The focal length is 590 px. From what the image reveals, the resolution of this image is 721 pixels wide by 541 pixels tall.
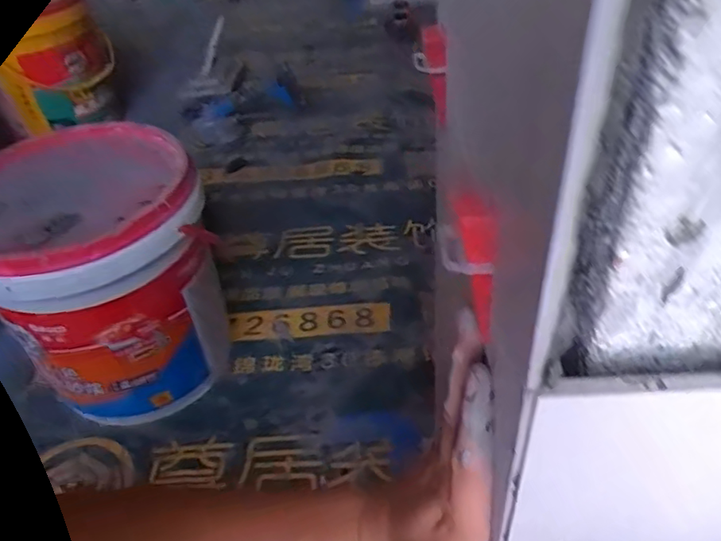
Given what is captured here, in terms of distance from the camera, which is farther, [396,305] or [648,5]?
[396,305]

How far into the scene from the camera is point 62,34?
113.2cm

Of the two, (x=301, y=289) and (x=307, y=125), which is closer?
(x=301, y=289)

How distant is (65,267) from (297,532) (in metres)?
0.45

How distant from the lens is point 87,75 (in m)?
1.28

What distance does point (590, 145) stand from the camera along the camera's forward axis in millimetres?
135

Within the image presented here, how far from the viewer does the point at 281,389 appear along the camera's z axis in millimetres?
894

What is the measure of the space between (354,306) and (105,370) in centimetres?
40.0

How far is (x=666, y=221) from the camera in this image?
0.17 m

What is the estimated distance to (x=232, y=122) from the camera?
135.6 centimetres

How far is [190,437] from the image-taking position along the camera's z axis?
2.798 ft

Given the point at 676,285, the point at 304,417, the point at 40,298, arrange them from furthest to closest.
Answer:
the point at 304,417, the point at 40,298, the point at 676,285

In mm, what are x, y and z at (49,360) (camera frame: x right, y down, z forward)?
(-393, 114, 760)

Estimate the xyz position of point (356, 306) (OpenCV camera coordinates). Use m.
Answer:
(-0.006, 0.062, 1.005)

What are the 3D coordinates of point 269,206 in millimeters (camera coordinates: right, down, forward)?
(-189, -134, 1237)

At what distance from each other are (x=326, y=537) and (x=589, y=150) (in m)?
0.28

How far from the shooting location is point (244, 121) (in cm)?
135.6

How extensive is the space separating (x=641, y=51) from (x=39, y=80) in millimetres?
1394

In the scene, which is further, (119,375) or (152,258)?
(119,375)

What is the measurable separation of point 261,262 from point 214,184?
28.1 centimetres

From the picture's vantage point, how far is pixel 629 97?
0.16m

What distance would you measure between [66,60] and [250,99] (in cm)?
37.2

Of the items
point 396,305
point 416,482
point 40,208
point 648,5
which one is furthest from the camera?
point 396,305
